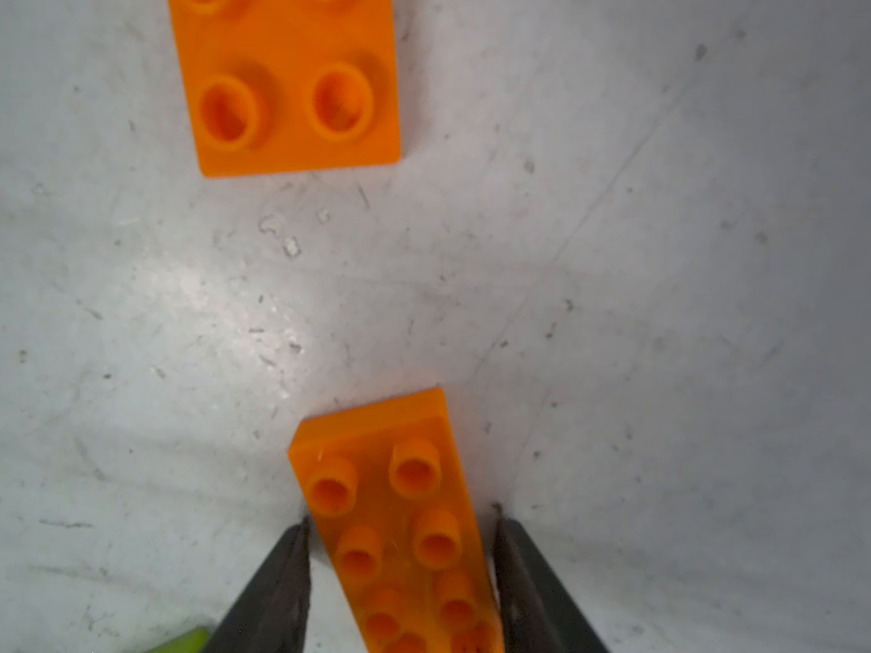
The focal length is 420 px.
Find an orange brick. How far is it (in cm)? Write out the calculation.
Pixel: (281, 8)
Opposite edges: (180, 59), (394, 43)
Apparent size = √((394 - 180)² + (59 - 43)²) = 215 px
Actual size ≈ 3.1 cm
Depth = focal length × actual size / apparent size = 420 × 3.1 / 215 = 6.1 cm
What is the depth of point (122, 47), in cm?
6.9
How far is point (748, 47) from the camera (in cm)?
6.5
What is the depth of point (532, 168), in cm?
7.2
